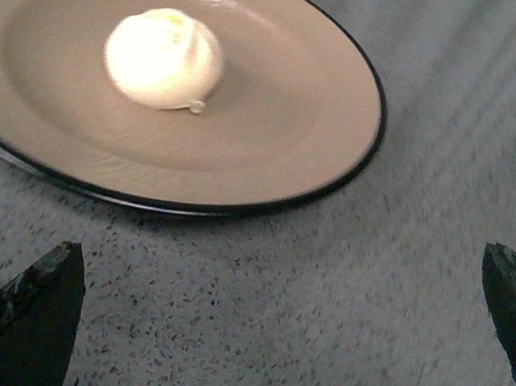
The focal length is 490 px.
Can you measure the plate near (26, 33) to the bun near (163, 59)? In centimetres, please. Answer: 7.5
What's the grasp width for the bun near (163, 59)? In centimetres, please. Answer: 5.6
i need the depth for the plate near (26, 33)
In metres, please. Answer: 0.241
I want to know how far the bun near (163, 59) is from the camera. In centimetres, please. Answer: 22.4
